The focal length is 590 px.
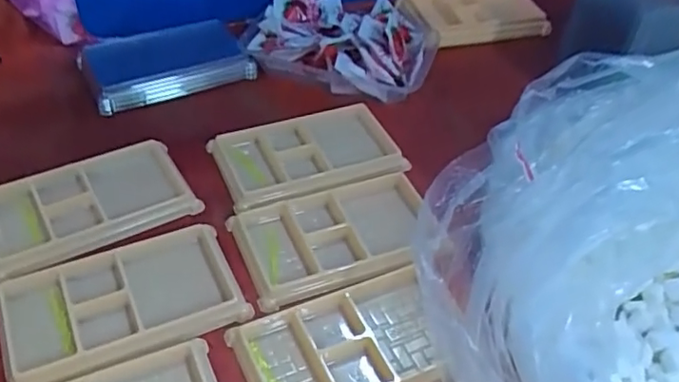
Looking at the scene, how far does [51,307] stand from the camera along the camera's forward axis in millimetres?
351

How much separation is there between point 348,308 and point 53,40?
0.399m

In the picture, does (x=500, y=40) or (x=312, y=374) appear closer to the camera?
(x=312, y=374)

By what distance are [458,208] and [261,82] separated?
0.799 feet

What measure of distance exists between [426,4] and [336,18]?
4.96 inches

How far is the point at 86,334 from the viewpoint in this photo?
1.107 ft

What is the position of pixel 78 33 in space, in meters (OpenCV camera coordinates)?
(-0.242, -0.145, 0.546)

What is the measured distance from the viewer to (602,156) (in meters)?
0.345

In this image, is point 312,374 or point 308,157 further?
point 308,157

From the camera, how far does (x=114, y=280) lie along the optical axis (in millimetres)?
368

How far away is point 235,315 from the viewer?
346mm

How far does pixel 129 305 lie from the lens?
0.344 metres

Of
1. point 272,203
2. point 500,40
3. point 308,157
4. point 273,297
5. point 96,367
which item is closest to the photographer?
point 96,367

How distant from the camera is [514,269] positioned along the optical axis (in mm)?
326

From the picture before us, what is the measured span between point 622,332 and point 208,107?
1.188 ft

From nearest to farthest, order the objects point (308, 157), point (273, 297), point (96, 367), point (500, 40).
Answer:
1. point (96, 367)
2. point (273, 297)
3. point (308, 157)
4. point (500, 40)

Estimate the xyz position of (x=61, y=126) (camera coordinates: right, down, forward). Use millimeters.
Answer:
(-218, -50, 456)

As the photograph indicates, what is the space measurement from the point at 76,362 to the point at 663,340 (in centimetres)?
33.6

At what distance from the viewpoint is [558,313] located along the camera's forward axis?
0.308 meters

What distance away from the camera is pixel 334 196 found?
420mm

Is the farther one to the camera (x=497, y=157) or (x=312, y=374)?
(x=497, y=157)

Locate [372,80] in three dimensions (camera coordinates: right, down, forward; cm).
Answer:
(2.7, -9.4, 51.6)

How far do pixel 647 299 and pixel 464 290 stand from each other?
0.136 metres
